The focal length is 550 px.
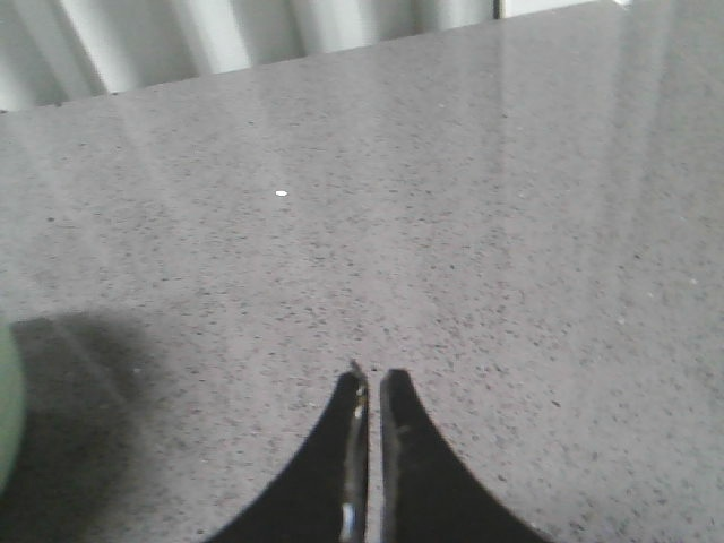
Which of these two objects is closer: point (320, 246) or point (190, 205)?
point (320, 246)

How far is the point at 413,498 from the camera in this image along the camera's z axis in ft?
0.228

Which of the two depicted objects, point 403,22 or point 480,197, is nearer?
point 480,197

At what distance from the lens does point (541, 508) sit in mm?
227

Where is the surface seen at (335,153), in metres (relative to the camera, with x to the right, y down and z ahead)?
(-0.026, -0.088, 0.457)

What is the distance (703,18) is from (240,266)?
495 mm

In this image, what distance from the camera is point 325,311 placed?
0.327 metres

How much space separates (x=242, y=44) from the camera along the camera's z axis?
23.70 inches

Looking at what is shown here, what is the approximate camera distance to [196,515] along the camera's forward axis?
0.248 metres

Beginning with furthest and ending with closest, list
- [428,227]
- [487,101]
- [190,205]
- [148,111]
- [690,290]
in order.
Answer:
[148,111] > [487,101] > [190,205] > [428,227] > [690,290]

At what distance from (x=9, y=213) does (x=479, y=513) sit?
0.508m

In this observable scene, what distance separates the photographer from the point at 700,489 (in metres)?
0.223

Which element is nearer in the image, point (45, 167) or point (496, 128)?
point (496, 128)

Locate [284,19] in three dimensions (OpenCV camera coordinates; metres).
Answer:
(-0.089, -0.262, 0.608)

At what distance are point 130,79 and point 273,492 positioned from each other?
65.1 centimetres

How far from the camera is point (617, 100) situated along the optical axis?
0.450m

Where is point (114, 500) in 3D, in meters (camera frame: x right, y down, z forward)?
(-0.117, 0.112, 0.259)

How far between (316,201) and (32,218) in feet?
0.778

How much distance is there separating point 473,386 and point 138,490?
0.545 ft

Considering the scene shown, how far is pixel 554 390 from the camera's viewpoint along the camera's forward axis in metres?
0.266

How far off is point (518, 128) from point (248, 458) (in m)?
0.319

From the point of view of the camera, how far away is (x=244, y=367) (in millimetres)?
306

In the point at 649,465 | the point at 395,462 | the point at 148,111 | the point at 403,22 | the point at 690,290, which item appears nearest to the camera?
the point at 395,462
